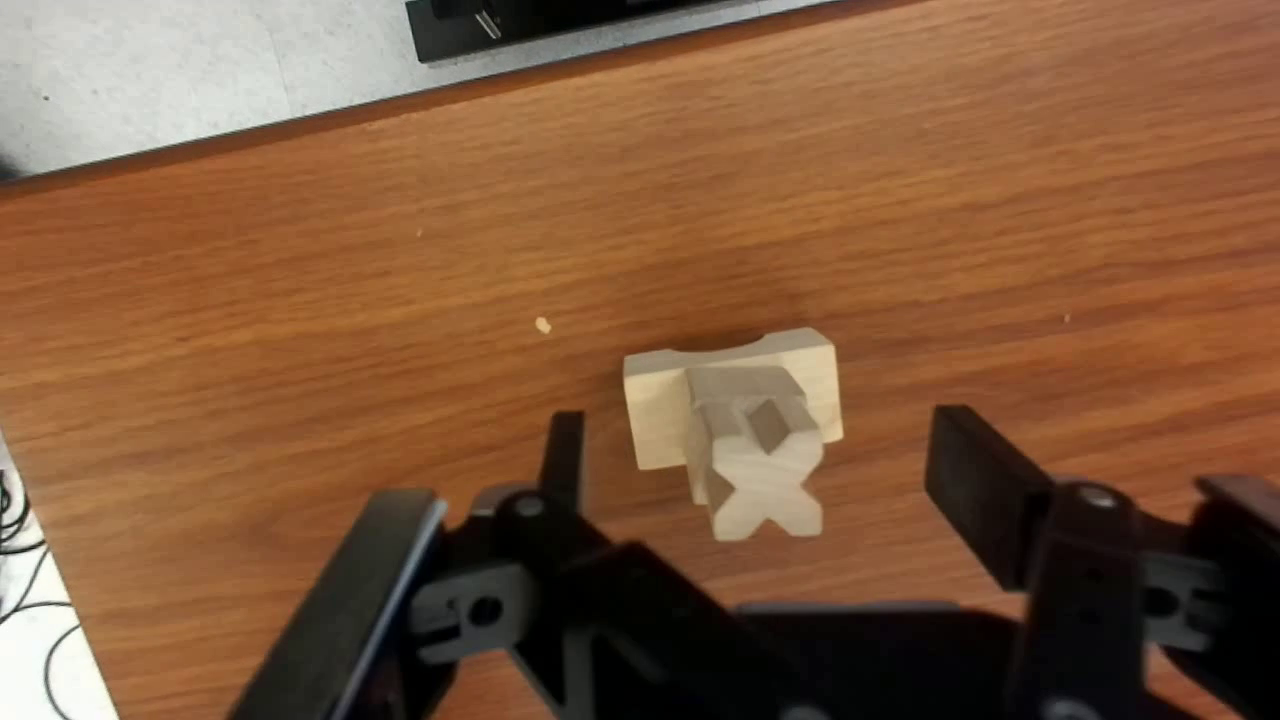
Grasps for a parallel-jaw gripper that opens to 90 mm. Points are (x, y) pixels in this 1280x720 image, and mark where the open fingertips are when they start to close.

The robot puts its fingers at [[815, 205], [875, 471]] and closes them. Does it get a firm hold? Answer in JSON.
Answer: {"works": false, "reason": "slips"}

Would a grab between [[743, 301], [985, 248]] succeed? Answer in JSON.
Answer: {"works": false, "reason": "misses"}

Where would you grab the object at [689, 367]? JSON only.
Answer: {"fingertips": [[628, 454], [853, 393]]}

